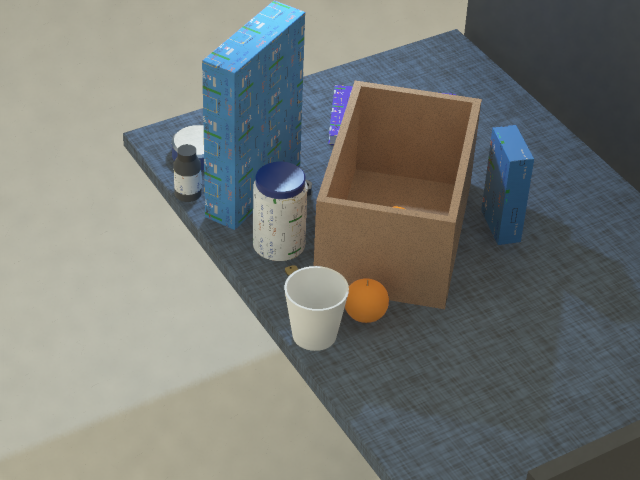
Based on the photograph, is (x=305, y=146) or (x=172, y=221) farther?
(x=172, y=221)

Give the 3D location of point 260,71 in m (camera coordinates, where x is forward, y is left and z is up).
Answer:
(2.276, 0.087, 0.248)

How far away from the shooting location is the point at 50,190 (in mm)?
3595

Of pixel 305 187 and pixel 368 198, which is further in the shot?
pixel 368 198

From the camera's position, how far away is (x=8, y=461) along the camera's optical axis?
298.8 cm

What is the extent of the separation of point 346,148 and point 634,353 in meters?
0.527

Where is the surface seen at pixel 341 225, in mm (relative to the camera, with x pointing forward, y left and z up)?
(2224, -31, 21)

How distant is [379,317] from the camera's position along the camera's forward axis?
2.244m

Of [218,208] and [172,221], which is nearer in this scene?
[218,208]

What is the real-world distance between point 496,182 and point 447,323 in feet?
0.808

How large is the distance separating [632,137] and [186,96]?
63.45 inches

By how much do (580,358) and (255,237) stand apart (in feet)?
1.699

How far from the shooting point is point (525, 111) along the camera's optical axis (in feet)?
8.737

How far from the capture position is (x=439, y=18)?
13.736 ft

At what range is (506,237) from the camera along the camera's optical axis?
2.394 m

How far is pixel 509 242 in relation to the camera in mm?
2403

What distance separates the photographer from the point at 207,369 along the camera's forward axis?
125.49 inches

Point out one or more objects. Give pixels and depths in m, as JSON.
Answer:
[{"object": "cup", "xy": [315, 305], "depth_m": 2.248}, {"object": "jar", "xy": [279, 211], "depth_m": 2.283}]
